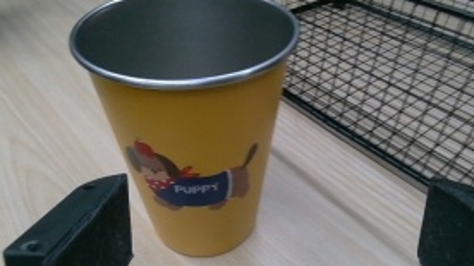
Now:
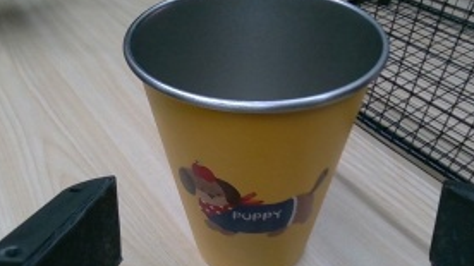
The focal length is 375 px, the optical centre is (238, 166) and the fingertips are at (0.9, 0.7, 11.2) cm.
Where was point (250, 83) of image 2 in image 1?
[182, 66]
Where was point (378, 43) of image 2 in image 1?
[291, 29]
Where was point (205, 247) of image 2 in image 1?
[158, 227]
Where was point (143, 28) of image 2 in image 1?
[88, 24]
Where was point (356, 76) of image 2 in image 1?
[273, 54]
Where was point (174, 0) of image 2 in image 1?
[118, 1]
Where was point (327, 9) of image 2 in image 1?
[253, 5]
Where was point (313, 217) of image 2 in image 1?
[254, 193]
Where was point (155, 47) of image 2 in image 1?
[98, 40]
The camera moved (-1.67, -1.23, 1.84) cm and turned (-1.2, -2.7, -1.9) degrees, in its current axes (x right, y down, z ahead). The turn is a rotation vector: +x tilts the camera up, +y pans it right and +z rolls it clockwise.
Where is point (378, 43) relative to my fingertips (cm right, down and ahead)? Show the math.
In image 1: (291, 29)
Lens distortion: small
With the camera's turn undone = (291, 29) rotated by (1.2, 2.7, 1.9) degrees = (314, 21)
Shift in x = 314 − 378 = -64 px
Pixels from centre = 314 − 238 = 76 px
Depth = (focal length × move right − pixels from centre × move ahead) ÷ shift = (375 × (-1.67) − 76 × 1.84) ÷ (-64) = (-626.25 − 139.84) ÷ (-64) = -766.09 ÷ (-64) = 12.0 cm
Right of the camera = (x − centre x) × depth ÷ focal length = (378 − 238) × 12.0 ÷ 375 = 4.5 cm
Down from the camera = (y − centre y) × depth ÷ focal length = (43 − 166) × 12.0 ÷ 375 = -3.9 cm
Offset = (right, down, depth) − fingertips = (4.5, -3.9, 12.0) − (0.9, 0.7, 11.2) = (3.6, -4.6, 0.8) cm
Between the fingers? no
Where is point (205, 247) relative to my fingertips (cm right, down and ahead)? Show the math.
In image 1: (158, 227)
Lens distortion: small
With the camera's turn undone = (158, 227) rotated by (1.2, 2.7, 1.9) degrees = (175, 216)
Shift in y = 216 − 247 = -31 px
Pixels from centre = 216 − 166 = 50 px
Depth = (focal length × move down − pixels from centre × move ahead) ÷ shift = (375 × (-1.23) − 50 × 1.84) ÷ (-31) = (-461.25 − 92) ÷ (-31) = -553.25 ÷ (-31) = 17.8 cm
Right of the camera = (x − centre x) × depth ÷ focal length = (205 − 238) × 17.8 ÷ 375 = -1.6 cm
Down from the camera = (y − centre y) × depth ÷ focal length = (247 − 166) × 17.8 ÷ 375 = 3.8 cm
Offset = (right, down, depth) − fingertips = (-1.6, 3.8, 17.8) − (0.9, 0.7, 11.2) = (-2.5, 3.1, 6.6) cm
Between the fingers? no
